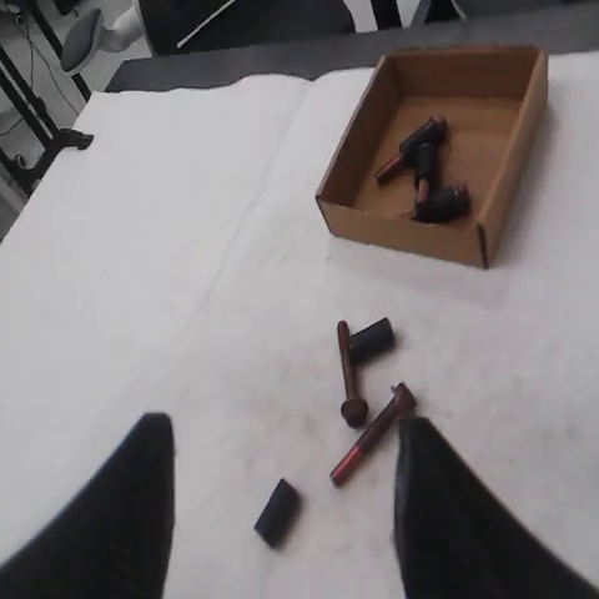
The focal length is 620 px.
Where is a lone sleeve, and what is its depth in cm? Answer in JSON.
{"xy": [278, 513], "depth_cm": 36.6}
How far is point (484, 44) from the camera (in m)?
0.56
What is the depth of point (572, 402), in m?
0.34
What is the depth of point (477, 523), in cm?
8.8
